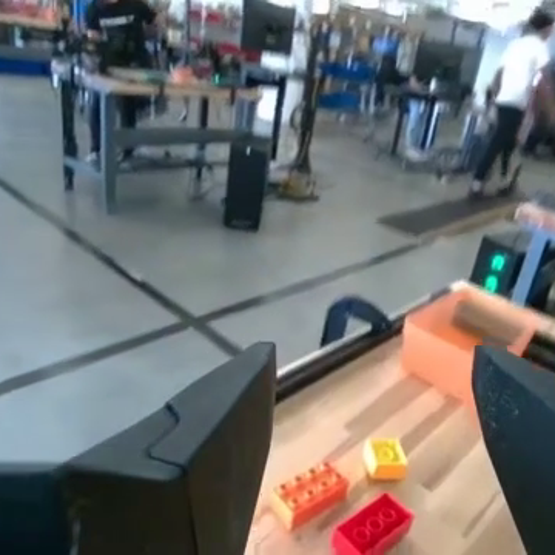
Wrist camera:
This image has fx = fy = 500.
Q1. How far is the block at (309, 494) laterally from where the fingertips are in centimetres? Round it. Just the number. Use signs: + is right.
A1. -4

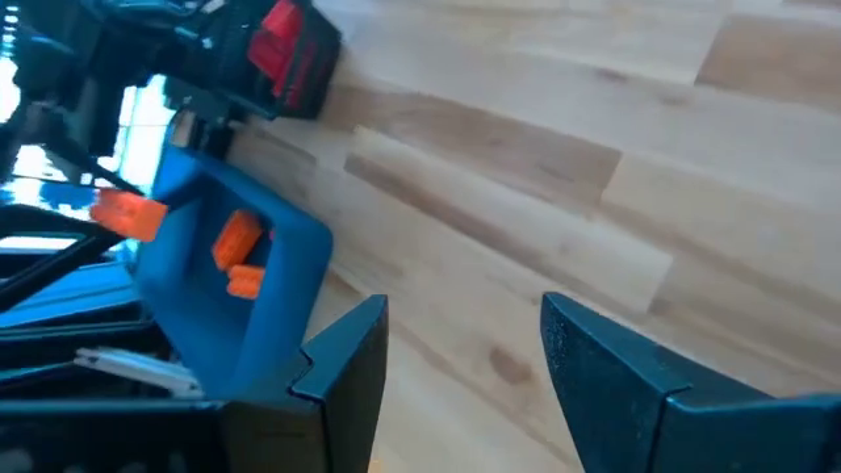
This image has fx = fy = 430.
Q2. How far is the blue tray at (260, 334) laterally from where the fingertips are in centimetres? Round it. Just the number. Use signs: + is right.
A2. -15

